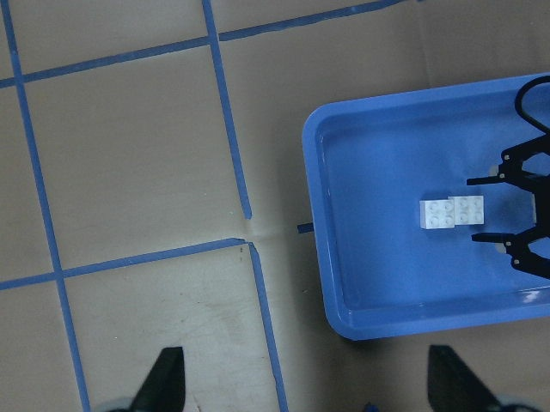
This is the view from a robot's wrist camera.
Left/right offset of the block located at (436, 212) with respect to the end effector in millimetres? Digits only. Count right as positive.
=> 164
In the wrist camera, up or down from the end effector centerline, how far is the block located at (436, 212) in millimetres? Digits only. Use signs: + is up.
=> 19
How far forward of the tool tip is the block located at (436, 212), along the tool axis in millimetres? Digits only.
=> 293
